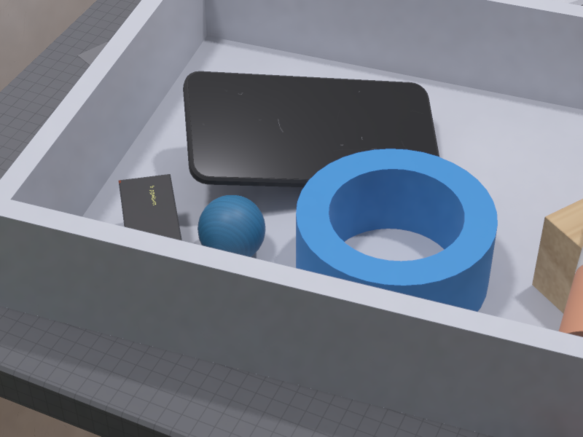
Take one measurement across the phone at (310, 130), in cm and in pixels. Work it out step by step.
Real size ~ 16.1 cm
Opposite edges: (186, 127), (435, 134)
Size in the image = sqrt((435 - 186)**2 + (134 - 127)**2) = 249 px
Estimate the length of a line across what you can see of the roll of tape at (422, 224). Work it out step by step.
Real size ~ 11.3 cm
Opposite edges: (299, 195), (494, 242)
Size in the image = sqrt((494 - 299)**2 + (242 - 195)**2) = 201 px
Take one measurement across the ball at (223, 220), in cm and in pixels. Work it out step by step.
Real size ~ 3.8 cm
Opposite edges: (200, 215), (265, 231)
Size in the image = sqrt((265 - 200)**2 + (231 - 215)**2) = 67 px
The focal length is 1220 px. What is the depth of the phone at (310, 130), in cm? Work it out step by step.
Distance from the camera = focal length * real size / size in the image = 1220 * 16.1 / 249 = 78.9 cm
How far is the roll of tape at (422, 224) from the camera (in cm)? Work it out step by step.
Distance from the camera = focal length * real size / size in the image = 1220 * 11.3 / 201 = 68.6 cm
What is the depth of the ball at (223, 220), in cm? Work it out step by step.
Distance from the camera = focal length * real size / size in the image = 1220 * 3.8 / 67 = 69.2 cm
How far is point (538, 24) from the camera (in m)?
0.80
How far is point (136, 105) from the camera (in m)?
0.79
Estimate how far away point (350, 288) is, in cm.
60.5
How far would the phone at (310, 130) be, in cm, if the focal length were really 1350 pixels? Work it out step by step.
Distance from the camera = focal length * real size / size in the image = 1350 * 16.1 / 249 = 87.3 cm
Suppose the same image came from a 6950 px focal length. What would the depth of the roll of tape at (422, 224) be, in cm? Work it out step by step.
Distance from the camera = focal length * real size / size in the image = 6950 * 11.3 / 201 = 390.7 cm
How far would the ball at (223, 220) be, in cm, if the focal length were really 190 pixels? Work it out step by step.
Distance from the camera = focal length * real size / size in the image = 190 * 3.8 / 67 = 10.8 cm
